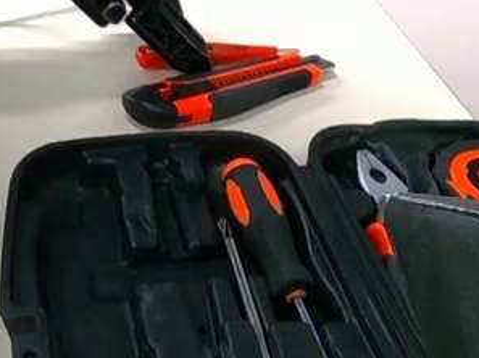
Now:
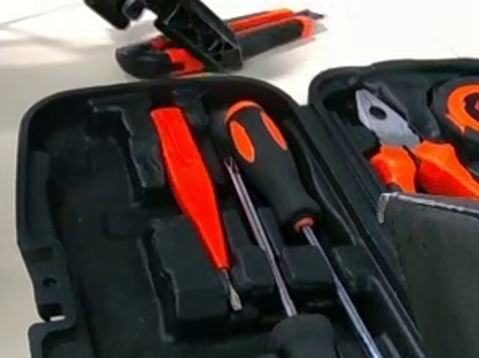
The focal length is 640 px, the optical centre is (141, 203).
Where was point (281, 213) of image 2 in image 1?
[273, 284]
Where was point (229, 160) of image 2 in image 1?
[223, 222]
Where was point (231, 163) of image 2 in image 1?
[225, 226]
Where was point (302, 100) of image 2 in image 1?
[301, 161]
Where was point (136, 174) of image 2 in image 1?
[127, 234]
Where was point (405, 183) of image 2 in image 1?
hidden
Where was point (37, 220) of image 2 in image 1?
[23, 281]
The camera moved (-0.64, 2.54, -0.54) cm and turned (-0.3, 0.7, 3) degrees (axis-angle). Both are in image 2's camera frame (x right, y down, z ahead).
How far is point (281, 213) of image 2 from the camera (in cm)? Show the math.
Same point in image 1: (273, 284)
Lens distortion: small
With the camera's turn undone = (273, 284) rotated by (0.3, -0.7, -3) degrees = (269, 274)
Shift in y = 274 - 213 = 61 px
Pixels from centre = 274 - 203 = 71 px
Depth = (focal length * move down - pixels from centre * move ahead) / shift = (640 * 2.54 - 71 * (-0.54)) / 61 = (1625.6 - (-38.34)) / 61 = 1663.94 / 61 = 27.3 cm
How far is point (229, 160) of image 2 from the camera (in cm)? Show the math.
Same point in image 1: (223, 222)
Lens distortion: small
With the camera's turn undone = (223, 222) rotated by (0.3, -0.7, -3) degrees = (216, 215)
Shift in y = 215 - 160 = 55 px
Pixels from centre = 215 - 203 = 12 px
Depth = (focal length * move down - pixels from centre * move ahead) / shift = (640 * 2.54 - 12 * (-0.54)) / 55 = (1625.6 - (-6.48)) / 55 = 1632.08 / 55 = 29.7 cm
